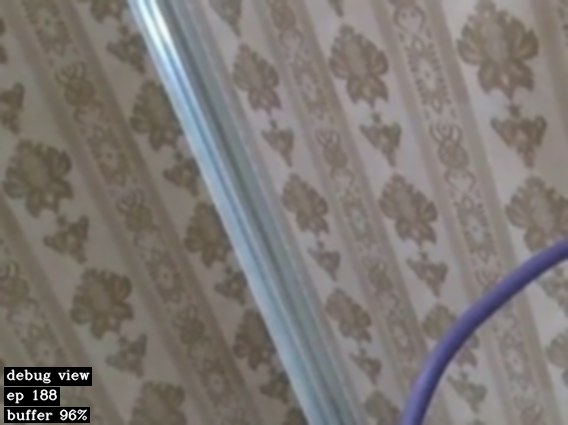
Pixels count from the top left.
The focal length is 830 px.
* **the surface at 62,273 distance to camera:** 31.0 inches
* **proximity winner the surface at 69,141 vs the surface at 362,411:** the surface at 69,141
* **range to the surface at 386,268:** 31.4 inches
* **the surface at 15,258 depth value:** 29.9 inches
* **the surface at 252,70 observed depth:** 31.4 inches
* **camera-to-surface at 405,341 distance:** 32.9 inches
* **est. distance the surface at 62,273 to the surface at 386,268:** 12.0 inches
